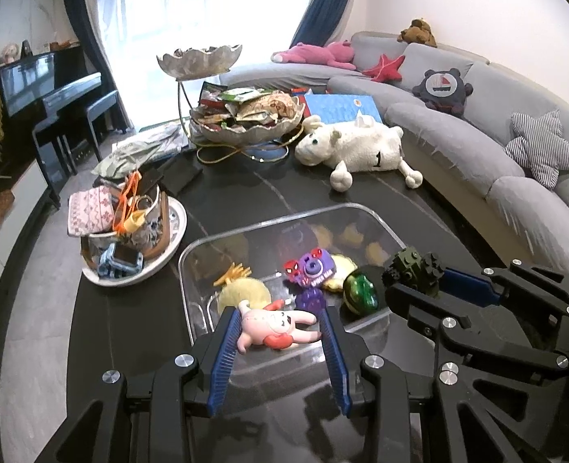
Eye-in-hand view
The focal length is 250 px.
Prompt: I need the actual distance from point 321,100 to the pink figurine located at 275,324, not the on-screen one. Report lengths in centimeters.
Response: Approximately 67.2 cm

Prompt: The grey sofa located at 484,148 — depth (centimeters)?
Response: Approximately 77.5 cm

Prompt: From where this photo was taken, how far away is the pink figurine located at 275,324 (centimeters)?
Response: Approximately 11.1 cm

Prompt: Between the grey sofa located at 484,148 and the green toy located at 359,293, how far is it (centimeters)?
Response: Approximately 100.9 cm

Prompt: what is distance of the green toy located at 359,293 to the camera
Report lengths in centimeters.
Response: Approximately 26.8 cm

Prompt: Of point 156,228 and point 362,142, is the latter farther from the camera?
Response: Yes

